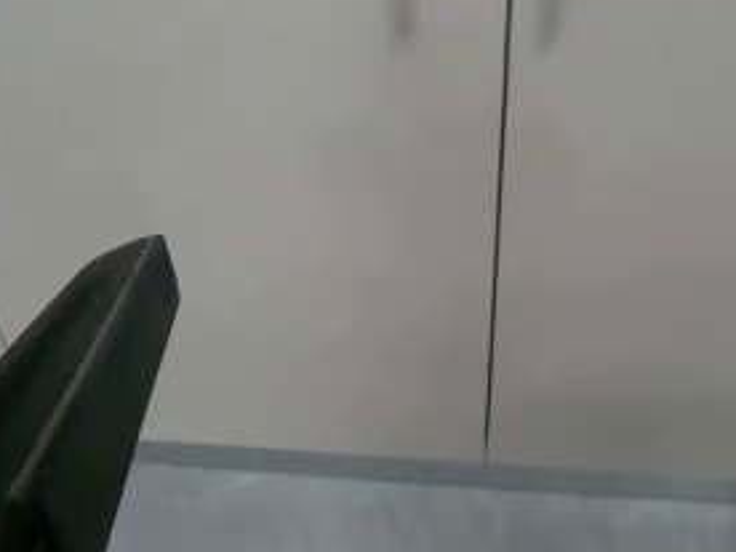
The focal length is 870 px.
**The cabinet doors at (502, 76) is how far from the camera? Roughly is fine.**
~48 cm

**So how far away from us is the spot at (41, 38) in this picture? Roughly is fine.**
~52 cm

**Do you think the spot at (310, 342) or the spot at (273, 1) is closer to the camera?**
the spot at (273, 1)

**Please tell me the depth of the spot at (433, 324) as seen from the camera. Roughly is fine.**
~62 cm

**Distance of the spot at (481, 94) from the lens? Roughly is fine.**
~49 cm

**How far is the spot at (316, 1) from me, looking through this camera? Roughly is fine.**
~47 cm

